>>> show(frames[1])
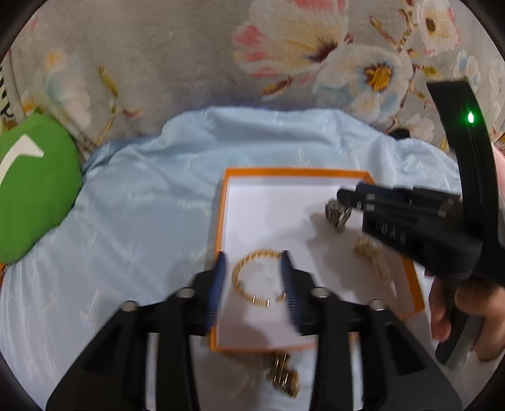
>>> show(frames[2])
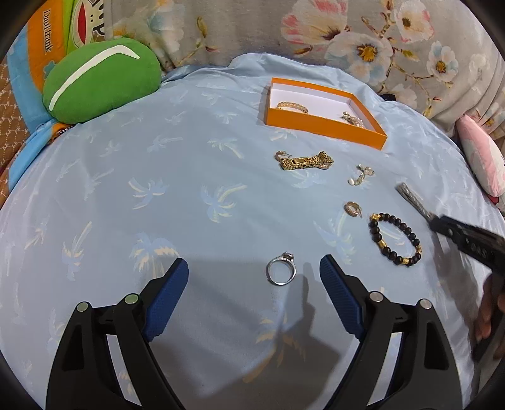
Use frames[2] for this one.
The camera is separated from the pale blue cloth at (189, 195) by 172 mm.
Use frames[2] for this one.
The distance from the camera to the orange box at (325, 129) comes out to 267 mm.
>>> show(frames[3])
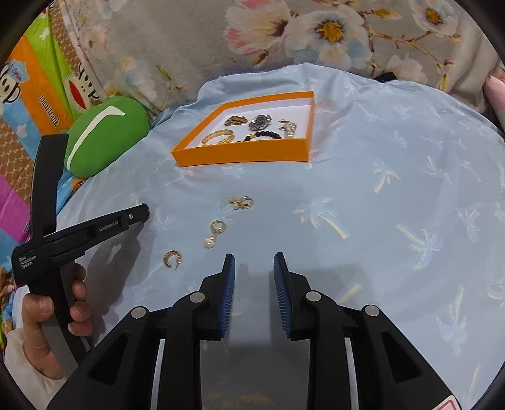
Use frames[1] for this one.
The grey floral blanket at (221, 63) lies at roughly 239 mm from the camera.
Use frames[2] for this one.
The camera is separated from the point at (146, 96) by 353 mm.
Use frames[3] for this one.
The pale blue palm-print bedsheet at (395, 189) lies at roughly 160 mm from the camera.
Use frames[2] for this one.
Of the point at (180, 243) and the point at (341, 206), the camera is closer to the point at (180, 243).
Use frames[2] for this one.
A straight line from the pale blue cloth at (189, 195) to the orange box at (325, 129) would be 222 mm long.
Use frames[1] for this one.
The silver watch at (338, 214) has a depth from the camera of 205 mm.
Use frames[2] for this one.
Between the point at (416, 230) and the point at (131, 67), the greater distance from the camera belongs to the point at (131, 67).
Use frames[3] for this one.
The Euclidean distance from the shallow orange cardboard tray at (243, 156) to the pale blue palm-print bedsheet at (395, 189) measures 185 mm.
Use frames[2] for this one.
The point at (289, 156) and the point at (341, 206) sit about 88 mm from each other.
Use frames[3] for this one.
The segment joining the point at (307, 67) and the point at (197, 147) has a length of 339 mm.
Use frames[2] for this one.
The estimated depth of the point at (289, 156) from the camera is 225 mm.
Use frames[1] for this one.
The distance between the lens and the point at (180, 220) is 229 mm.
